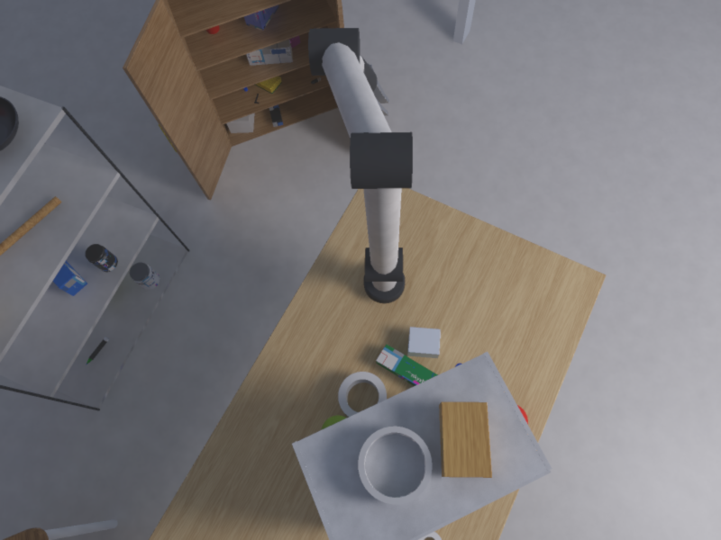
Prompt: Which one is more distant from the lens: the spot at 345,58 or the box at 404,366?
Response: box at 404,366

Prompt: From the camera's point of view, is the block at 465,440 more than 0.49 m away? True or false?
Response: true

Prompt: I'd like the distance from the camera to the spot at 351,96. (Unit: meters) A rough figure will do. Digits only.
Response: 0.8

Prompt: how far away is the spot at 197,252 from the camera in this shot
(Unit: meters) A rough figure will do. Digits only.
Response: 2.3

